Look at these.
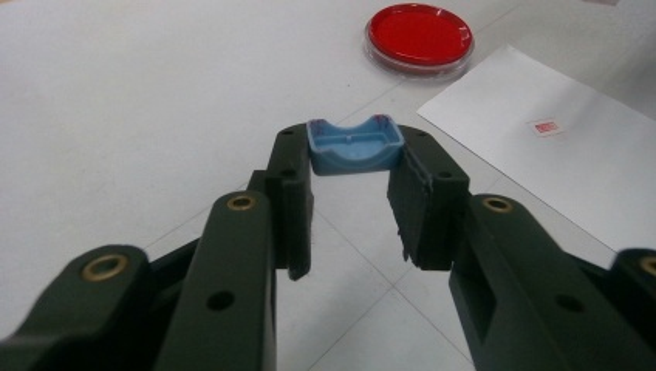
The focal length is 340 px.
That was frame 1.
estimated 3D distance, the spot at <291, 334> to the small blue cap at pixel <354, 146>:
9.6 centimetres
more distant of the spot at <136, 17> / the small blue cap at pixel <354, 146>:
the spot at <136, 17>
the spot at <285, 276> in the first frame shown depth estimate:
15.7 centimetres
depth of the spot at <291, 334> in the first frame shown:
14.3 centimetres
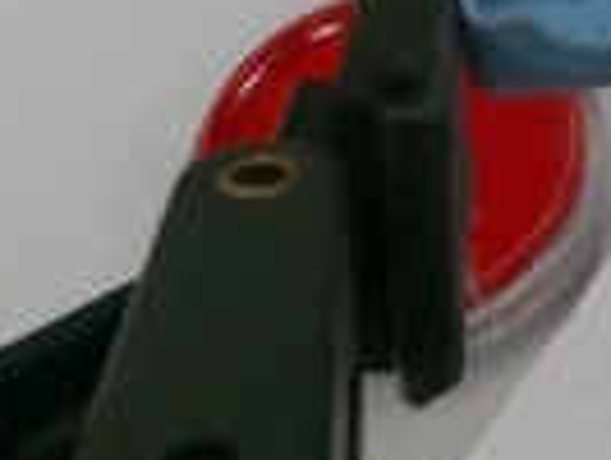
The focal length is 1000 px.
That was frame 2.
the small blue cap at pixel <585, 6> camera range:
8.0 centimetres
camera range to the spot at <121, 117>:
23.3 centimetres
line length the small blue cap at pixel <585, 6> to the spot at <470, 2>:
1.0 centimetres
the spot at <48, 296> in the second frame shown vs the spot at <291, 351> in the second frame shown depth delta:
15.6 centimetres
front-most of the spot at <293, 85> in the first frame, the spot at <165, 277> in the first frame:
the spot at <165, 277> in the first frame
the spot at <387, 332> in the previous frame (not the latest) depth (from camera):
14.4 centimetres
